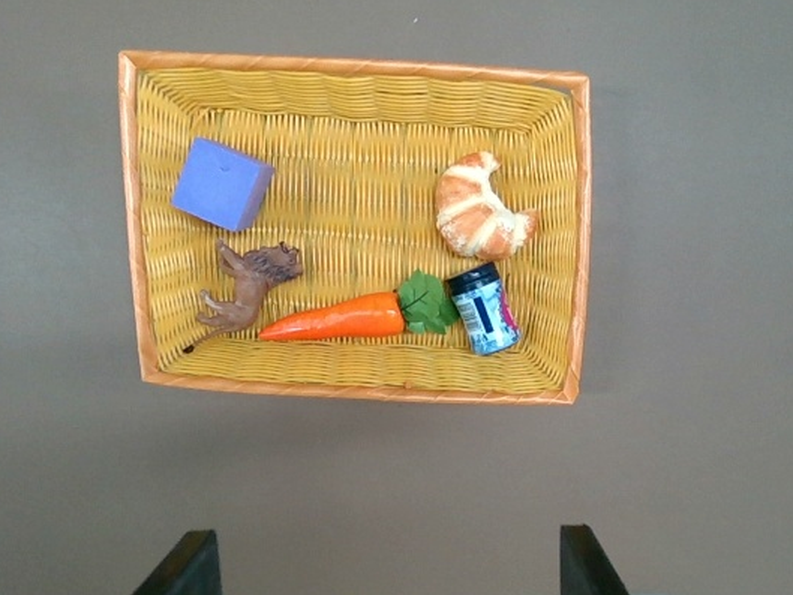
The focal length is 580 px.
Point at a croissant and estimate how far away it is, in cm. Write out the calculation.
Pixel: (475, 224)
Opposite edges: (447, 171), (513, 252)
Size in pixels = √((513 - 447)² + (252 - 171)²) = 104 px
Real size ≈ 9.4 cm
Distance = focal length × real size / size in pixels = 580 × 9.4 / 104 = 52.4 cm
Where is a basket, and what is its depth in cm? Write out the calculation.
Pixel: (359, 135)
Opposite edges: (128, 220), (588, 238)
Size in pixels = √((588 - 128)² + (238 - 220)²) = 460 px
Real size ≈ 39.2 cm
Distance = focal length × real size / size in pixels = 580 × 39.2 / 460 = 49.4 cm
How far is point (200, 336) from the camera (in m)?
0.551
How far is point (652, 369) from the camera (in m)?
0.579
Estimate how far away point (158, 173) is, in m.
0.505
